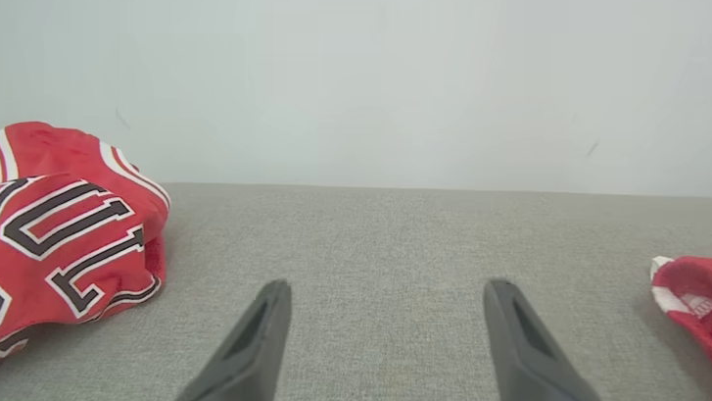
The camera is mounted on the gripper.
depth excess of point <650, 181> over point <45, 276>:
36.1 centimetres
depth excess of point <246, 19> over point <505, 200>:
14.7 centimetres
depth excess of point <311, 19> over point <58, 198>:
31.2 centimetres
depth of point <128, 87>:
60.3 centimetres
